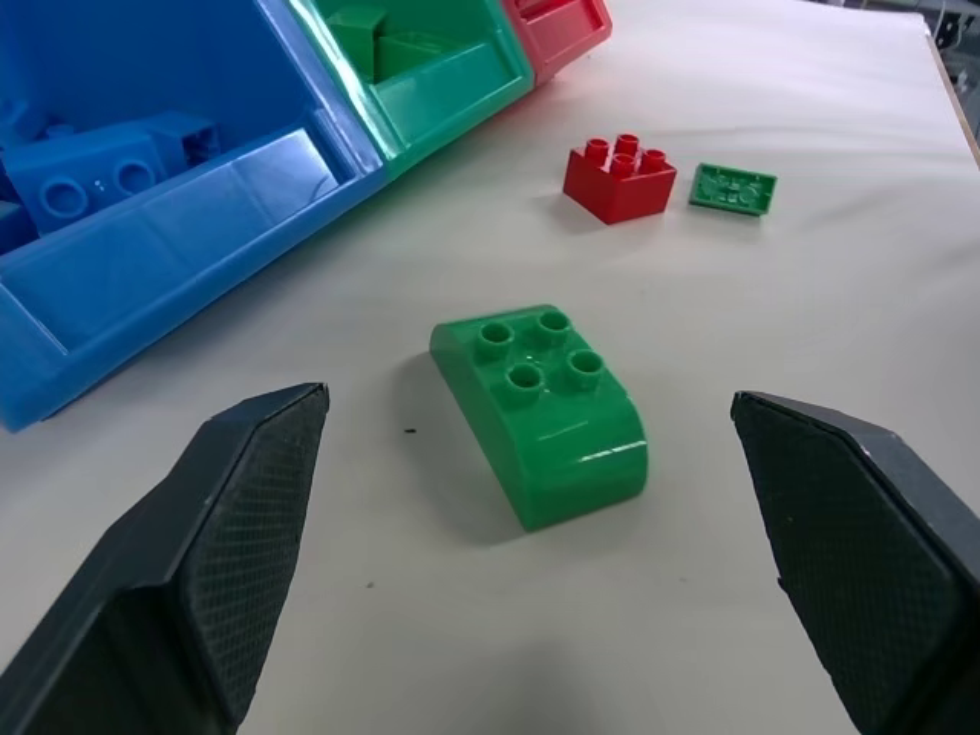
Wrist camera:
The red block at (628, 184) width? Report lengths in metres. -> Around 0.041 meters
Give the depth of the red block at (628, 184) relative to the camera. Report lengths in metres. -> Around 0.220 meters
